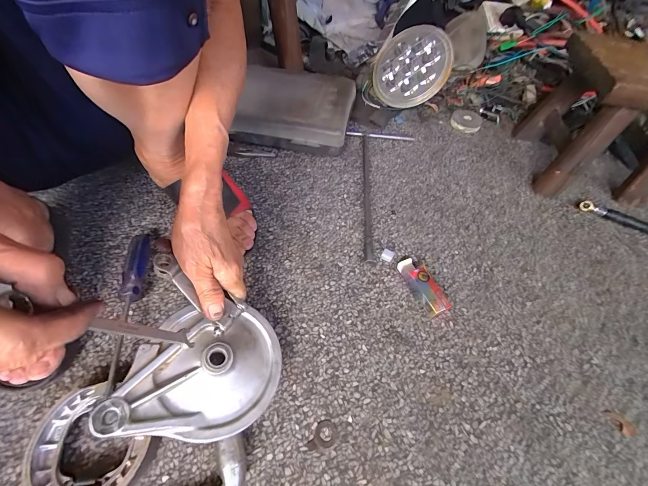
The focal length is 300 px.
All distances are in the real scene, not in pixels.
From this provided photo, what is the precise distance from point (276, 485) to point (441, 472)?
0.545 ft

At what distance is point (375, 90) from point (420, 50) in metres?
0.114

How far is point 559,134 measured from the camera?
587 millimetres

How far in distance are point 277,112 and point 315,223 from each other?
0.771ft

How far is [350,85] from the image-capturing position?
1.887ft

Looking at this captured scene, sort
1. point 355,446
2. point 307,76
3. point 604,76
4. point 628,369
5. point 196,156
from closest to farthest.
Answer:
point 196,156 < point 355,446 < point 628,369 < point 604,76 < point 307,76

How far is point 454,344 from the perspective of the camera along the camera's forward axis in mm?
373

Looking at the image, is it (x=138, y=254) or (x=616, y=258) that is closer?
(x=138, y=254)

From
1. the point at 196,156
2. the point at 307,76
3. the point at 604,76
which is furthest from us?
the point at 307,76

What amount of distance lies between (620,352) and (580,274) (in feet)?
0.375

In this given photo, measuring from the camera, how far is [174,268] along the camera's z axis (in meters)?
0.292

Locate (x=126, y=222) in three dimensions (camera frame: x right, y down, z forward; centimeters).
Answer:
(-29.4, -3.1, 43.9)

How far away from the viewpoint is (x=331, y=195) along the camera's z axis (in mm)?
499

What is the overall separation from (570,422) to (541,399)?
0.119 ft

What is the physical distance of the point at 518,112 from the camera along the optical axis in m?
0.664

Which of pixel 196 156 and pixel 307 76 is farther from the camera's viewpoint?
pixel 307 76

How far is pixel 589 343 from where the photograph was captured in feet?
1.306

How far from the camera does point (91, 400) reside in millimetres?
295

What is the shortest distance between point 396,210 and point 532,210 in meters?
0.254

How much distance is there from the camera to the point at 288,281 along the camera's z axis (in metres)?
0.402

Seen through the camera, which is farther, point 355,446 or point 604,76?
point 604,76

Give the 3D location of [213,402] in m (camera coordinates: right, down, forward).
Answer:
(-0.104, 0.151, 0.279)

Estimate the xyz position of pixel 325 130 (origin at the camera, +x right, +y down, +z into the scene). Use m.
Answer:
(0.002, -0.188, 0.493)
